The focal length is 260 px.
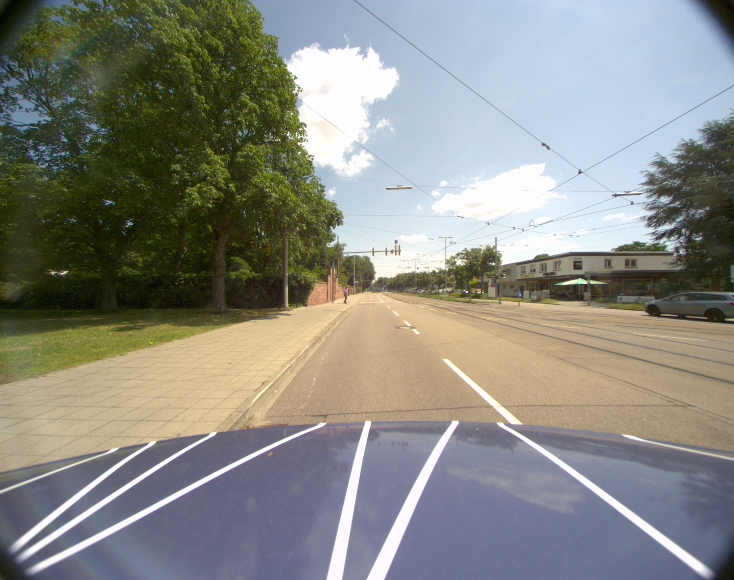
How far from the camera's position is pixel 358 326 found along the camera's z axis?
37.9ft

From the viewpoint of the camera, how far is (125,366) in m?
5.14

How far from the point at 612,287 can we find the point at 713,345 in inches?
1409

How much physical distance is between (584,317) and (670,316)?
16.2 ft

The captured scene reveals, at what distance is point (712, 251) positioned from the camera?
2595 centimetres

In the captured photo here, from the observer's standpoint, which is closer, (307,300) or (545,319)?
(545,319)

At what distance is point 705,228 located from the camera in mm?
23076

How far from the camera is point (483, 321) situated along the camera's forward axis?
11.9 metres

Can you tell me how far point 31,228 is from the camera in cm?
1069

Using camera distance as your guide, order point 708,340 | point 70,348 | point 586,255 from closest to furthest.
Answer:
1. point 70,348
2. point 708,340
3. point 586,255

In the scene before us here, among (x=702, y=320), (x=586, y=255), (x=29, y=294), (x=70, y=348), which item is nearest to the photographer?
(x=70, y=348)

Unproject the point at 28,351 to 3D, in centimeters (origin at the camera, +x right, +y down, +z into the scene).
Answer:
(-788, 135, 597)

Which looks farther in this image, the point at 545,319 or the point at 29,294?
the point at 29,294

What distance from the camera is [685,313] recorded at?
14.9m

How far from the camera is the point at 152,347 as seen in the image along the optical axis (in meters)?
6.60

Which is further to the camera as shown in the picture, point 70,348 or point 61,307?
point 61,307

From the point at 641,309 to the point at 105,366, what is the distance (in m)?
27.3

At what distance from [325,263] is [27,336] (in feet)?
165

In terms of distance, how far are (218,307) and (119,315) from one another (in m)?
5.24

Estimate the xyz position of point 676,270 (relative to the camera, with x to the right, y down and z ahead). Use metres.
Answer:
(32.94, -2.36, 27.56)

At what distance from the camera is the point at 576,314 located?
14650mm

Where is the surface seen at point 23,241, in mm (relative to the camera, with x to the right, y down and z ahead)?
(-13683, -2020, 10209)

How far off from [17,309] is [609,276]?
57683 mm
